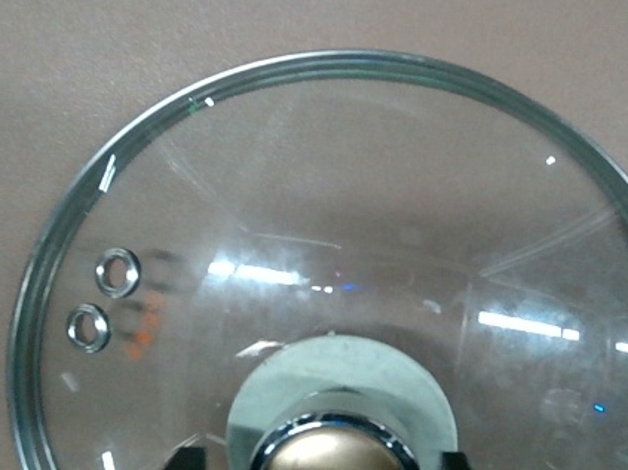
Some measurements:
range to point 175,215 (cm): 20.3
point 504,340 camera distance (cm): 19.6
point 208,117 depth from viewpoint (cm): 19.9
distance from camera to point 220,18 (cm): 19.6
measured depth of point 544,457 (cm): 19.9
